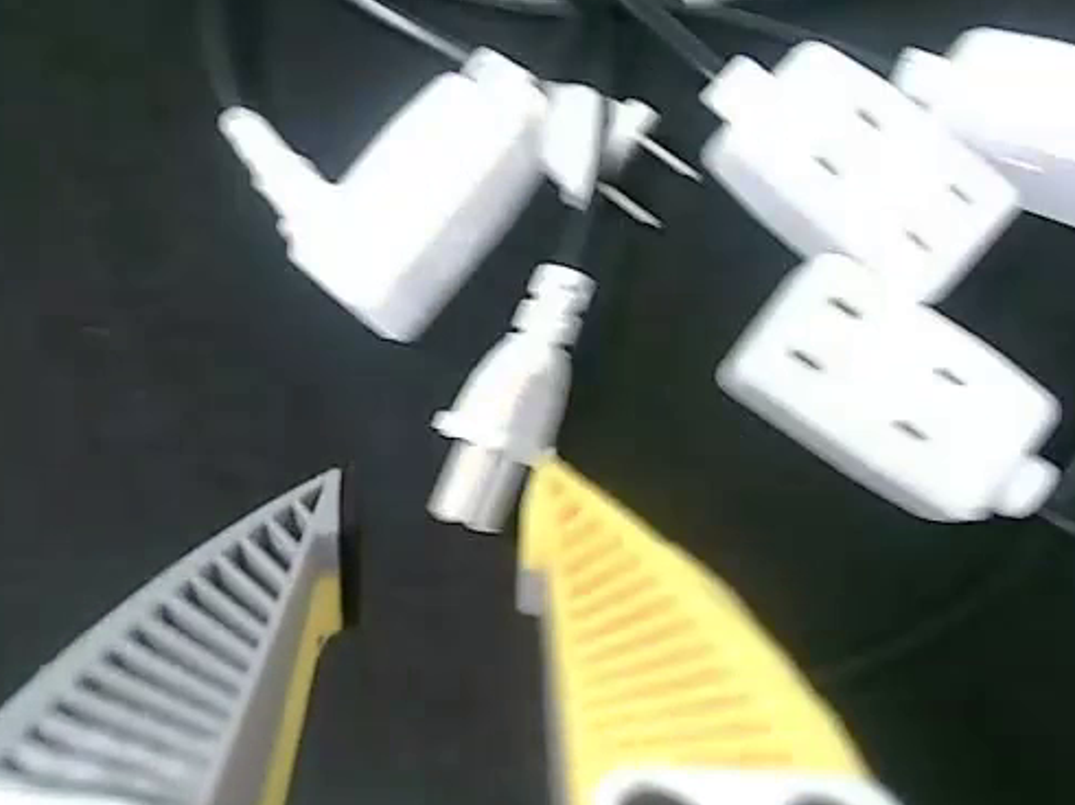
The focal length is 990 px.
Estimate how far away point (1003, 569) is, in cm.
18.5
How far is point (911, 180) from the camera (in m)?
0.184
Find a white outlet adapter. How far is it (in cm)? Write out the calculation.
Pixel: (885, 388)
Endpoints: (852, 478), (953, 327)
Size in the image = √((953 − 852)² + (478 − 327)²) = 182 px
Real size ≈ 3.2 cm
Distance = focal length × real size ÷ size in the image = 990 × 3.2 ÷ 182 = 17.4 cm
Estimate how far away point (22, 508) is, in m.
0.214
